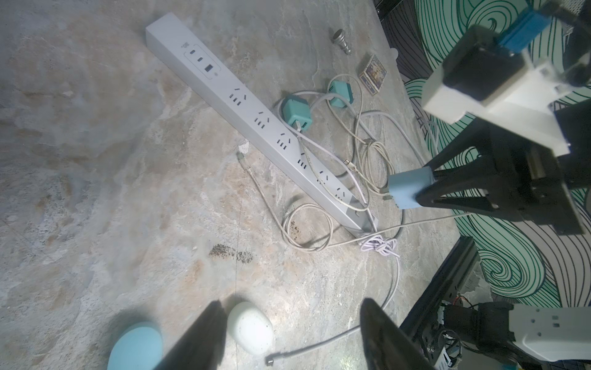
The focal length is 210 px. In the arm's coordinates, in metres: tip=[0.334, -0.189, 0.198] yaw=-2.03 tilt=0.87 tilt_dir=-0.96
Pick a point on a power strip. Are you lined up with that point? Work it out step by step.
Power strip: at (173, 43)
Going straight down, the gripper lands at: (213, 270)
Error right in the image ≈ -0.078 m
Error up in the image ≈ 0.257 m
Image right, in the arm's axes = (cos(yaw), sin(yaw)) = (cos(-2.03), sin(-2.03)) = (-0.443, -0.896)
Image up, in the arm's axes = (-sin(yaw), cos(yaw)) = (0.896, -0.443)
Move = error right · image right + error up · image up = -0.078 · (-0.443, -0.896) + 0.257 · (0.896, -0.443) = (0.265, -0.044) m
Goal = tip + move = (0.334, -0.189) + (0.265, -0.044) = (0.599, -0.233) m
Length of the move = √(0.265² + (-0.044)²) = 0.269 m
Lined up (within 0.02 m)? 0.269 ≥ 0.02, so no
